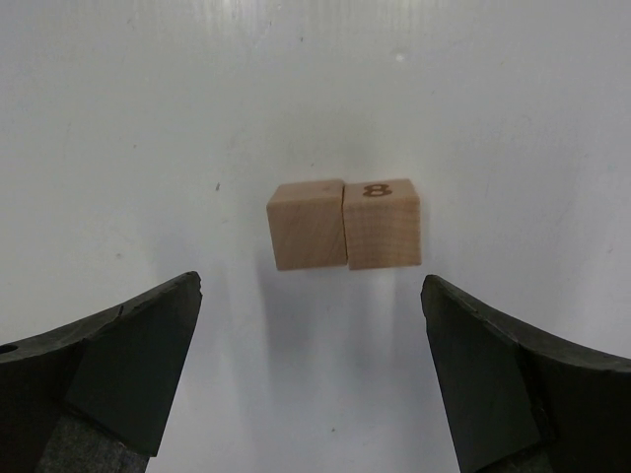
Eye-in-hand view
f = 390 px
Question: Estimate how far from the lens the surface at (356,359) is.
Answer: 21.4 cm

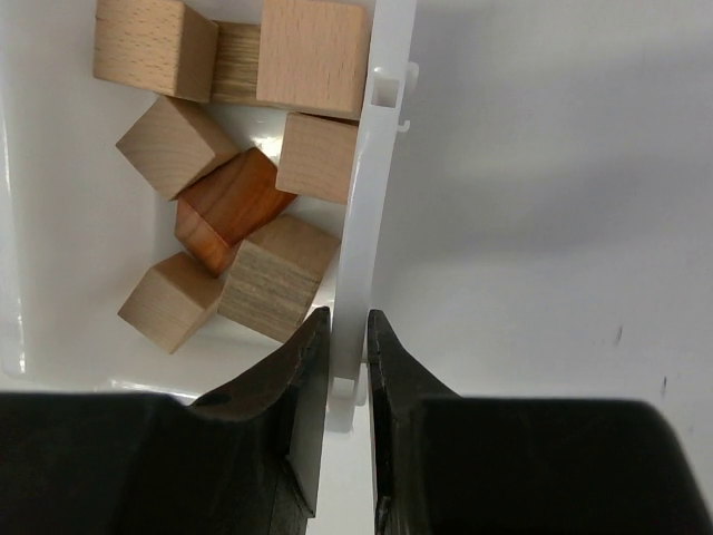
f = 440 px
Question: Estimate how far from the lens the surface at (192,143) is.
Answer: 17.6 cm

